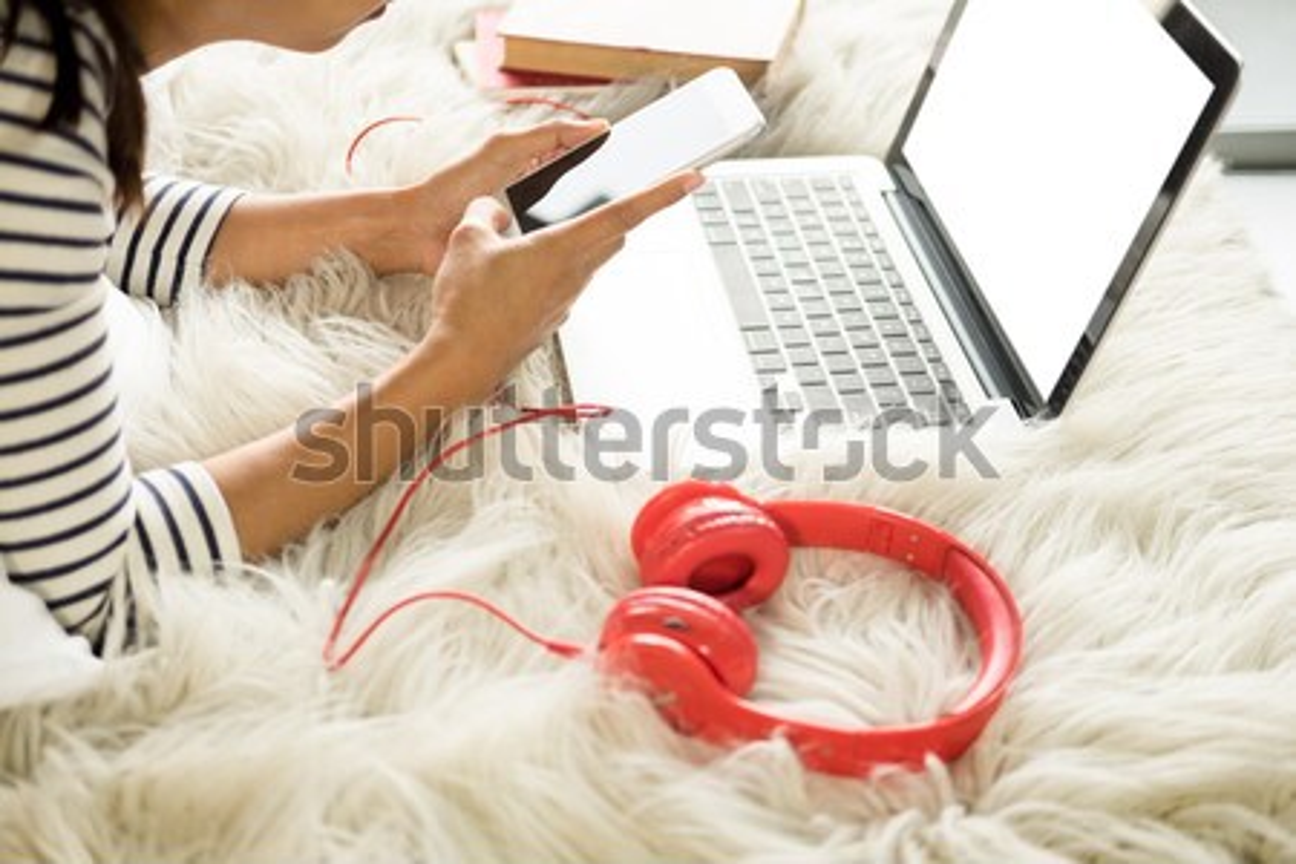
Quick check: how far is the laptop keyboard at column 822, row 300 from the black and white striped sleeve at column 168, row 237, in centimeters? ~42.4 cm
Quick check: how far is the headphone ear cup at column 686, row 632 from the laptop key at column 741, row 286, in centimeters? ~35.0 cm
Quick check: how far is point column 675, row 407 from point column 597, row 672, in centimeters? ~22.4 cm
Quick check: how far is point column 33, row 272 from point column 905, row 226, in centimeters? ~61.3 cm
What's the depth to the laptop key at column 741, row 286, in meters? ~1.319 m
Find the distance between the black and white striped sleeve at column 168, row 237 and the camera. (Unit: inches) ~50.9 in
